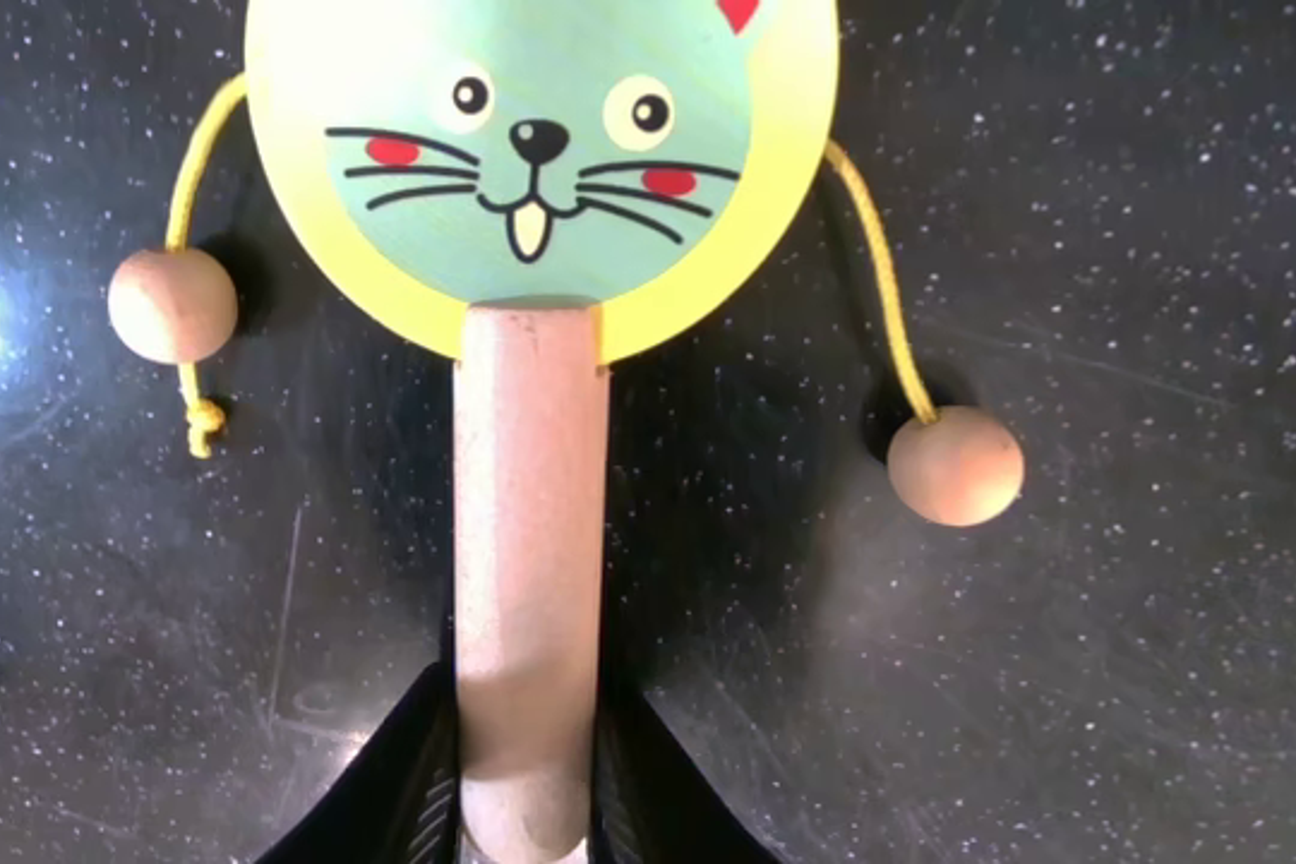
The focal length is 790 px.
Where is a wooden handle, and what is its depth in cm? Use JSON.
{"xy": [529, 387], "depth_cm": 7.6}
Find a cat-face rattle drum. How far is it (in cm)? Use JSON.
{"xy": [546, 157], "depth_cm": 7.4}
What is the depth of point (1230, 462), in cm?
8.6
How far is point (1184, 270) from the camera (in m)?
0.080
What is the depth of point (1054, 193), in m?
0.079
